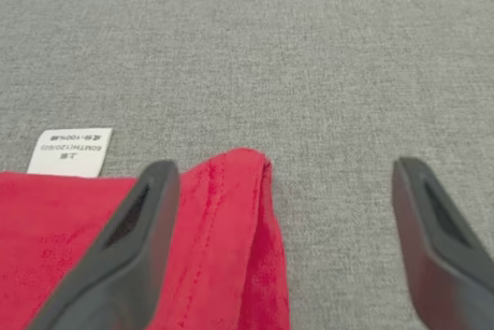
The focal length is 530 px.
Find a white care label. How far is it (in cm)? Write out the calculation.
Position in the image: (70, 148)
Edges: (32, 152), (105, 152)
Apparent size = 105 - 32 = 73 px
Actual size ~ 2.6 cm
Depth = focal length * actual size / apparent size = 530 * 2.6 / 73 = 18.9 cm
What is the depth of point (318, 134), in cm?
19.5
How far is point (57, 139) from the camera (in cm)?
19.4
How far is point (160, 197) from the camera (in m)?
0.093
